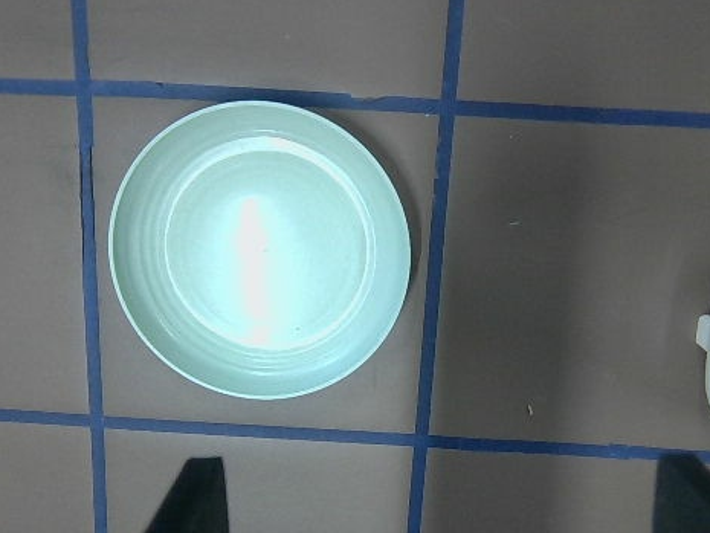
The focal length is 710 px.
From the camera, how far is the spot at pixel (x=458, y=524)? 0.515 metres
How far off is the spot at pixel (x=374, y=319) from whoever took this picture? 0.491 metres
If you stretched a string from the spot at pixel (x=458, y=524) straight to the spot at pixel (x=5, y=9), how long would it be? 0.477 metres
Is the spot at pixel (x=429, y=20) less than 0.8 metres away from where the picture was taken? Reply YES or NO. YES
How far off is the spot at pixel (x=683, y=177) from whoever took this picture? 0.472 metres
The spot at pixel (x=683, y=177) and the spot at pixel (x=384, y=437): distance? 0.275 metres
